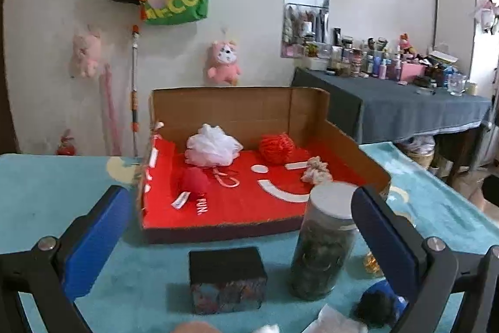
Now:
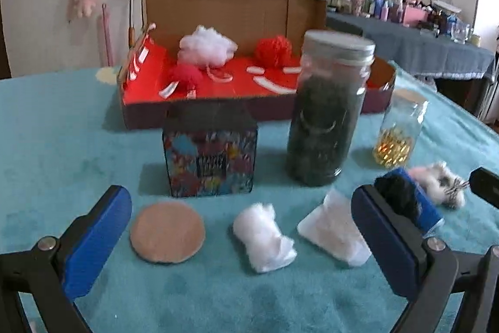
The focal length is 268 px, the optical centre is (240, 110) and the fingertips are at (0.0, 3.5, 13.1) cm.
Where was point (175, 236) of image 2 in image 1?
out of view
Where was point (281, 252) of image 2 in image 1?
out of view
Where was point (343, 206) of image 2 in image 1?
[334, 319]
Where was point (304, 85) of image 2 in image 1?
[306, 237]
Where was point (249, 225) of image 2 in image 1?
out of view
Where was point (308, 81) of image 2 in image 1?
[309, 234]
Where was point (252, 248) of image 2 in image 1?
out of view
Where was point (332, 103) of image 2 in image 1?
[329, 250]
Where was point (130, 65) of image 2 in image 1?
[144, 177]
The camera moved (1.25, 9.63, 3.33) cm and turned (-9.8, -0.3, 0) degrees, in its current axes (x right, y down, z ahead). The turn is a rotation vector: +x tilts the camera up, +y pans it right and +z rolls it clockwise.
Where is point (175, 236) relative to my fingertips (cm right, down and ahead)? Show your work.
In image 1: out of view, so can't triangulate
Estimated depth ≈ 16.4 cm
Right of the camera ≈ -4.4 cm
Down from the camera ≈ 8.6 cm
From the fingertips = (right, down, depth) − fingertips = (-4.4, 8.6, 16.4) − (0.0, 3.5, 13.1) = (-4.4, 5.1, 3.3) cm
Would closing now pinch that exact spot? no
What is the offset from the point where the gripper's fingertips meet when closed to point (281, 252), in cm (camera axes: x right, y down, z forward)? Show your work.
In image 1: out of view, so can't triangulate
Estimated depth ≈ 14.7 cm
Right of the camera ≈ 2.5 cm
Down from the camera ≈ 8.7 cm
From the fingertips = (right, down, depth) − fingertips = (2.5, 8.7, 14.7) − (0.0, 3.5, 13.1) = (2.5, 5.2, 1.6) cm
Would closing now pinch that exact spot? no
